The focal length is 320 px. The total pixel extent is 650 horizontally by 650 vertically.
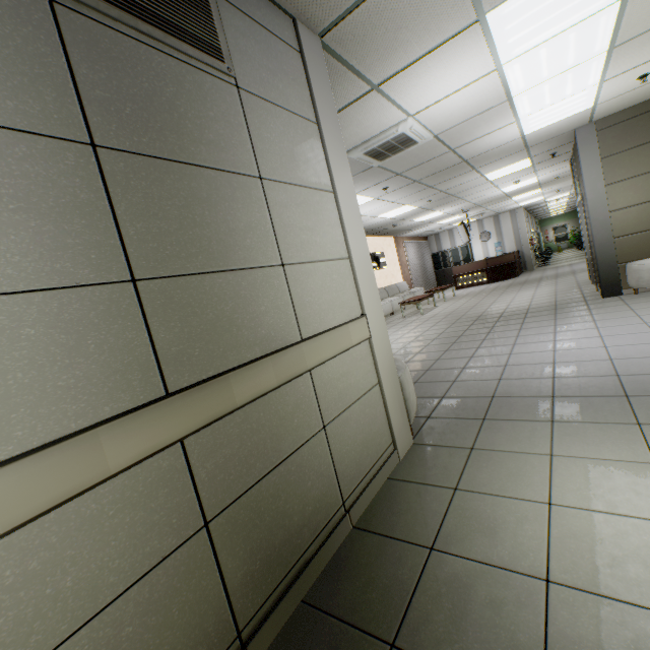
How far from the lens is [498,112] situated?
457 cm

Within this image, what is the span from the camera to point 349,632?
54.0 inches

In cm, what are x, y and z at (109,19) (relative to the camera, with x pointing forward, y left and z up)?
(125, 83, 118)

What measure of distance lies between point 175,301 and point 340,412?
1228mm

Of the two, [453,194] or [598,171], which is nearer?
[598,171]

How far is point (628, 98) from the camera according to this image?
5258 millimetres

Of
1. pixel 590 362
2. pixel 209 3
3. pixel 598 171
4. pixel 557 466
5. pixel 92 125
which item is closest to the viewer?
pixel 92 125

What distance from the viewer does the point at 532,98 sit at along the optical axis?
4391 mm

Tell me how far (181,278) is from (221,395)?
51cm

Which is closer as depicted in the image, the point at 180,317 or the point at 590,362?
the point at 180,317

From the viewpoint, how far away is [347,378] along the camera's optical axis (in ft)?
7.18

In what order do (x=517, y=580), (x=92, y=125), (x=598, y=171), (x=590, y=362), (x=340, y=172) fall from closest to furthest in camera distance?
(x=92, y=125)
(x=517, y=580)
(x=340, y=172)
(x=590, y=362)
(x=598, y=171)

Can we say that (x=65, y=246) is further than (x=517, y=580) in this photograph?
No

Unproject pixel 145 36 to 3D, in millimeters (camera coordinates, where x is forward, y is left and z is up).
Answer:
(1350, 744, 1200)

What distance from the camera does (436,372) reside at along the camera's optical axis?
447 cm

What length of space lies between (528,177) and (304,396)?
11.0 m

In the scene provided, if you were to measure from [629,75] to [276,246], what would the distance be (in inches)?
234

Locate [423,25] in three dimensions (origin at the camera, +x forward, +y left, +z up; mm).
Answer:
(2602, -785, 2394)

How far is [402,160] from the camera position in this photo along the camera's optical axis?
5570 mm

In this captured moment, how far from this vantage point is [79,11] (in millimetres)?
1172

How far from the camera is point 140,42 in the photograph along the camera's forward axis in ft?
4.41

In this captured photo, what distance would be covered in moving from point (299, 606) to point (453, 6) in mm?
4039

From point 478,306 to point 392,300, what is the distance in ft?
11.9
